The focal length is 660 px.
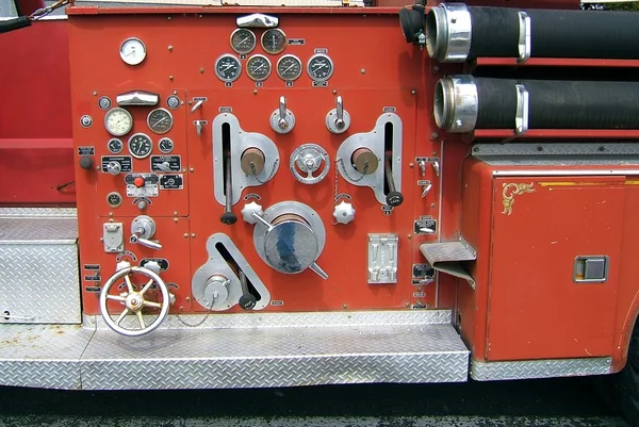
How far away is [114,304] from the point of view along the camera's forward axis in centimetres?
338

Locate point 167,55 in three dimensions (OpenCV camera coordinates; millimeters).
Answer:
(-727, -756, 3148)

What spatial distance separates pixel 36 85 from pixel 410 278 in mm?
2428

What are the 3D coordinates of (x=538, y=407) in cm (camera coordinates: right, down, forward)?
(124, 109, 371)

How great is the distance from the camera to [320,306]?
3406mm

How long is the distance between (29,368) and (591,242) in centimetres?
265

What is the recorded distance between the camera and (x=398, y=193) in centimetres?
310

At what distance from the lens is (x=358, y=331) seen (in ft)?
11.1

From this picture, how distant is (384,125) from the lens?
324 cm

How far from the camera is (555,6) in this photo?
129 inches

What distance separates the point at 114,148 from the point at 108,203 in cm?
28

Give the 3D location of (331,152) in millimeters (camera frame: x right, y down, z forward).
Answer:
(61, -300, 3250)

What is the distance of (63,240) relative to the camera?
131 inches

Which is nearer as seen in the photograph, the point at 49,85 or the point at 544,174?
the point at 544,174

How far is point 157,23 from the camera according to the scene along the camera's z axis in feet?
10.2

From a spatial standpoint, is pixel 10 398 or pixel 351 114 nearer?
pixel 351 114

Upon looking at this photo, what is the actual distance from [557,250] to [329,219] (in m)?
1.09

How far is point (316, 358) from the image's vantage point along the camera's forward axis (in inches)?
122

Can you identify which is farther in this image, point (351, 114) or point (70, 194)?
point (70, 194)

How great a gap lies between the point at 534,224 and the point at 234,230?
1432 mm

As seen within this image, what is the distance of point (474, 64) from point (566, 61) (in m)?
0.41
